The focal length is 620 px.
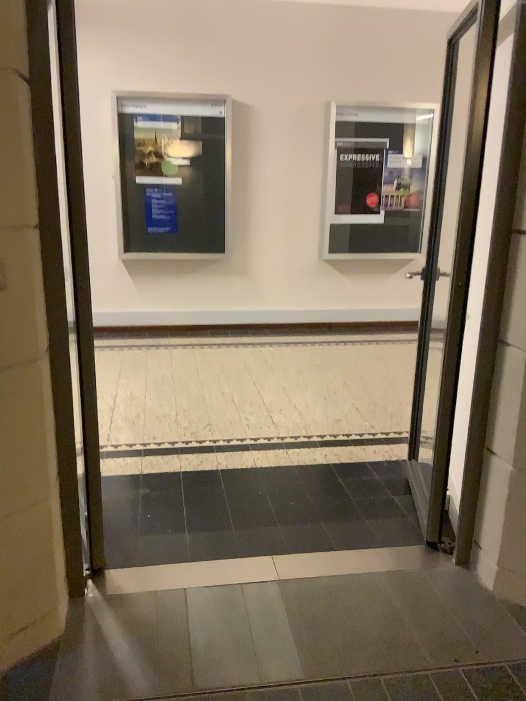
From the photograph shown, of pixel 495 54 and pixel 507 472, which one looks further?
pixel 507 472

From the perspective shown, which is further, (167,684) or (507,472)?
(507,472)

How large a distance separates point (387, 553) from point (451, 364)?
31.5 inches

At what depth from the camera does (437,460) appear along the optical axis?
2505 mm

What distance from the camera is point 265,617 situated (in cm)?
212

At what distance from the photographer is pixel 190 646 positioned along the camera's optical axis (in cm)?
197

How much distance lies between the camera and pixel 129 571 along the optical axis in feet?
7.69

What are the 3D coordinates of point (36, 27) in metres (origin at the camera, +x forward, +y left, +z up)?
(1.70, 0.63, 0.89)

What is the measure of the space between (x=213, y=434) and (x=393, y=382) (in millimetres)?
1633

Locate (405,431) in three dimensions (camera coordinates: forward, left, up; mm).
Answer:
(3727, -857, -489)

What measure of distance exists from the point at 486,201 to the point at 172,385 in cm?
289

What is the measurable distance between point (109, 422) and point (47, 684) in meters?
2.07

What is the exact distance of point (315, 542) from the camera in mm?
2573

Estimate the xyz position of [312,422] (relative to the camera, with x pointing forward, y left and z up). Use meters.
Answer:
(3.86, -0.31, -0.45)

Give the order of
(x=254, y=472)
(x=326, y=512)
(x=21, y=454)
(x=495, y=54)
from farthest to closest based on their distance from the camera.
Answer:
(x=254, y=472) → (x=326, y=512) → (x=495, y=54) → (x=21, y=454)

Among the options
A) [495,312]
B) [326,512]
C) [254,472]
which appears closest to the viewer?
[495,312]

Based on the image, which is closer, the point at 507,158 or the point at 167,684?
the point at 167,684

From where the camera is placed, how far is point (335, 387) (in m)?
4.49

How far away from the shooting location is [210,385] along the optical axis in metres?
4.50

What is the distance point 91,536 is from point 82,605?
0.24 m

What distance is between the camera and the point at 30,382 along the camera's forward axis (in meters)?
1.80

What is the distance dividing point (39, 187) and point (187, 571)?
1475 millimetres

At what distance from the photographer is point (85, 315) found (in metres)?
2.09
